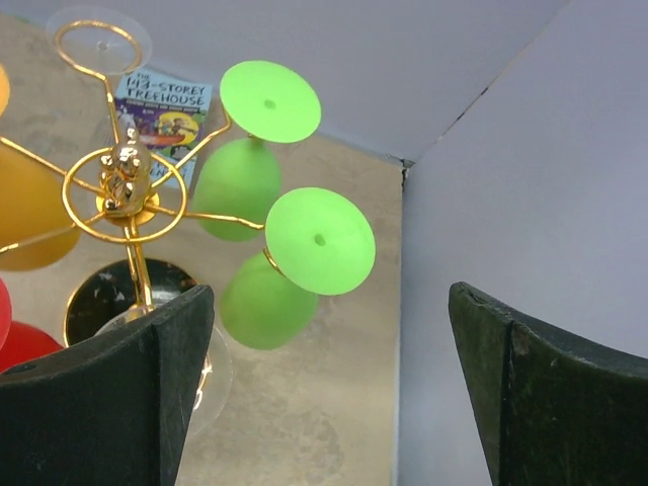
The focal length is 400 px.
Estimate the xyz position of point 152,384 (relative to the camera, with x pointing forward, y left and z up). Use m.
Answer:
(0.101, 0.046, -0.035)

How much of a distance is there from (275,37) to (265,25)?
22 mm

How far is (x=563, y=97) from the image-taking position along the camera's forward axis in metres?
0.473

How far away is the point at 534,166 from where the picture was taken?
48.9 cm

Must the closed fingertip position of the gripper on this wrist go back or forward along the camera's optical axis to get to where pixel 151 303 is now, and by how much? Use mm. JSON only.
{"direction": "forward", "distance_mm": 56}

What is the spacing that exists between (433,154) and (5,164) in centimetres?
63.7

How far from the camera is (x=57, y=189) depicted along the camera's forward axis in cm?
30.1

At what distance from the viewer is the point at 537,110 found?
51.1 cm

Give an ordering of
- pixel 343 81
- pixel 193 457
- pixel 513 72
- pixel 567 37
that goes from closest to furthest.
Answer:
pixel 193 457 → pixel 567 37 → pixel 513 72 → pixel 343 81

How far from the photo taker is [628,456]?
0.063 metres

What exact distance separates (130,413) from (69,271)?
0.463 m

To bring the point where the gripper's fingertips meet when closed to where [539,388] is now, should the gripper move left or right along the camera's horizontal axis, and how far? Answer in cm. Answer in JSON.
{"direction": "right", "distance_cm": 4.6}

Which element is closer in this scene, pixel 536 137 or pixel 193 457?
pixel 193 457

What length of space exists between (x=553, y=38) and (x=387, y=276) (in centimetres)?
40.2

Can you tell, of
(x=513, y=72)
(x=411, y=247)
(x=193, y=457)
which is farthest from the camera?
(x=411, y=247)

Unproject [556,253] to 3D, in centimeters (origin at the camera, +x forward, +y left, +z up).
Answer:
(42.2, -24.1, -0.6)

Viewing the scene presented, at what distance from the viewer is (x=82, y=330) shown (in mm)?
432

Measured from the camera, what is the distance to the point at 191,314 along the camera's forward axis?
0.130 m

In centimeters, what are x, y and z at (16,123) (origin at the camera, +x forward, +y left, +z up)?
(51.6, 41.3, 16.5)

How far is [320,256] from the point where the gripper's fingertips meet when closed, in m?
0.104

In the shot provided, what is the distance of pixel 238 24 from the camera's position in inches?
22.69

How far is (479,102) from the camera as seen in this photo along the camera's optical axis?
64.2 centimetres

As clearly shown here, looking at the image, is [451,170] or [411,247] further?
[411,247]

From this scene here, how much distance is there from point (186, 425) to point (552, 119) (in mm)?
522

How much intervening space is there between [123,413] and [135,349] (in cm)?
1.4

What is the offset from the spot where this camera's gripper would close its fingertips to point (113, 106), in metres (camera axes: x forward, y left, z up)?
(0.099, 0.136, 0.105)

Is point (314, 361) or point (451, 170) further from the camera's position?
point (451, 170)
